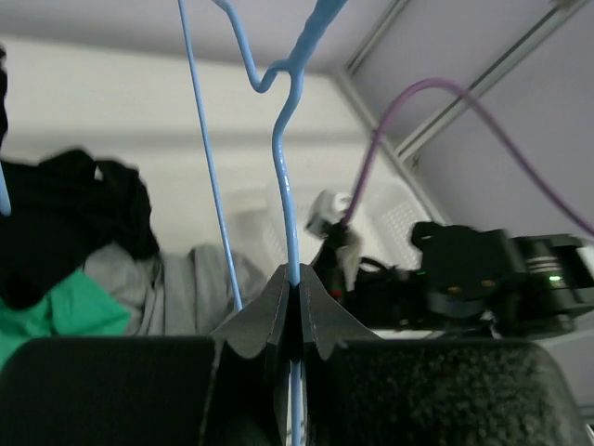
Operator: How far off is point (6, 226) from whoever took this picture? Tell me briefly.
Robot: In camera coordinates, point (6, 226) has a depth of 12.9 inches.
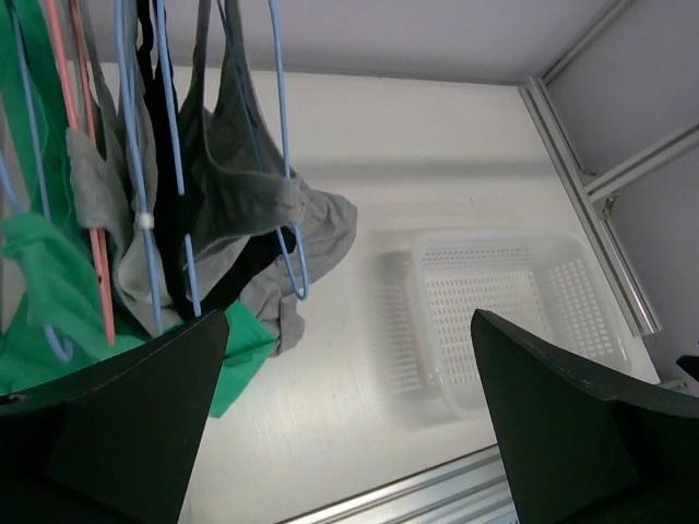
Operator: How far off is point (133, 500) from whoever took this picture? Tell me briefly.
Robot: In camera coordinates, point (133, 500) has a depth of 3.4 inches.
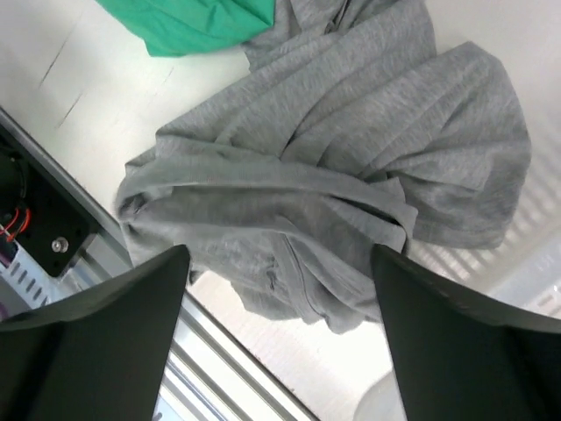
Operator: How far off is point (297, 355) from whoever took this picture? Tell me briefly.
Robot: In camera coordinates, point (297, 355) has a depth of 11.1 inches.
